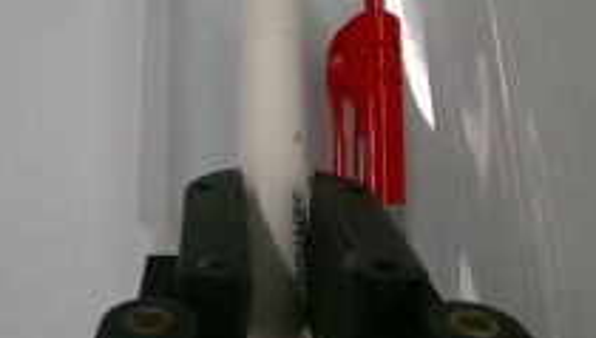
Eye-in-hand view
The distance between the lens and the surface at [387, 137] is 130 millimetres.
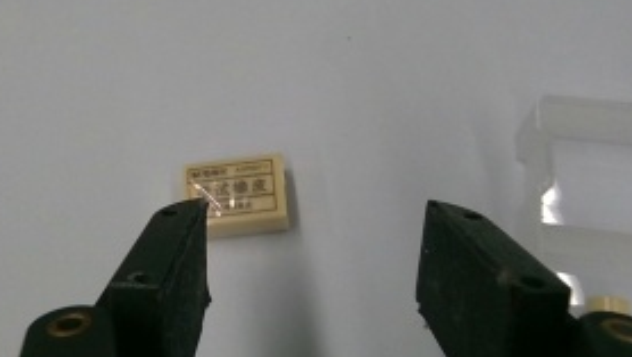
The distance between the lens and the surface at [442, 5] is 199 millimetres.
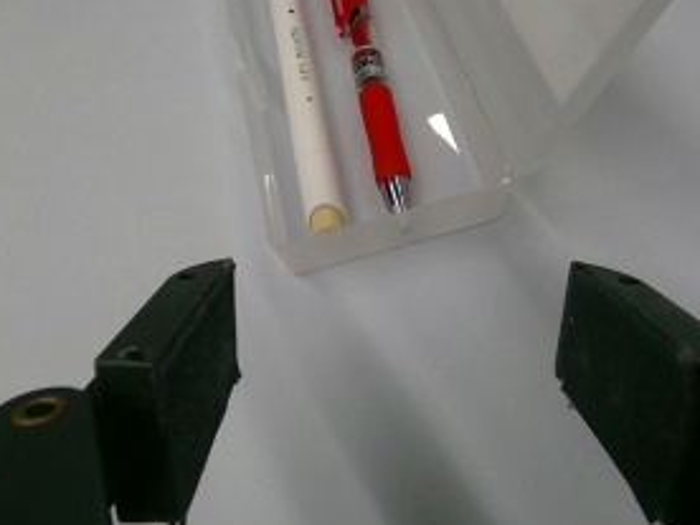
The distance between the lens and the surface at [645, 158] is 171 millimetres.
